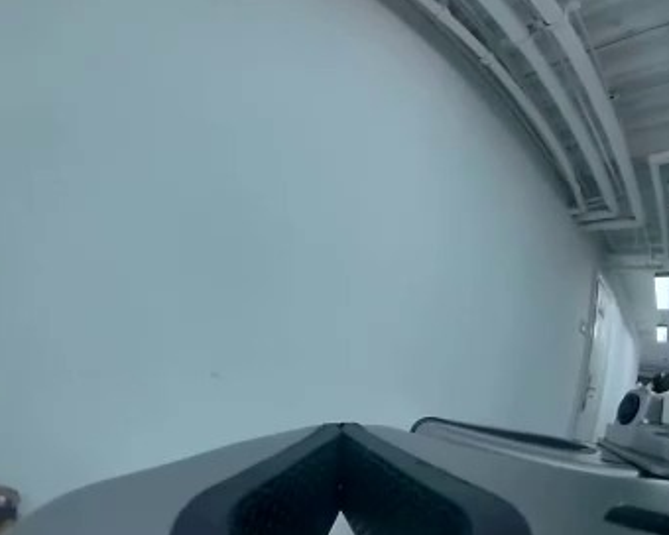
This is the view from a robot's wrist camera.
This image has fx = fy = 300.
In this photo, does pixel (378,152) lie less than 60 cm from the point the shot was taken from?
no
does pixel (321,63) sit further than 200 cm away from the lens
no
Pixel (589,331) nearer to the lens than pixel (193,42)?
no
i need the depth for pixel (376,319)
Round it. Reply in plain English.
From the lens, pixel (376,319) is about 88 cm away.
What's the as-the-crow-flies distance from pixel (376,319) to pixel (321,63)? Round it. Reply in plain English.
As the crow flies, pixel (376,319) to pixel (321,63) is 82 cm.
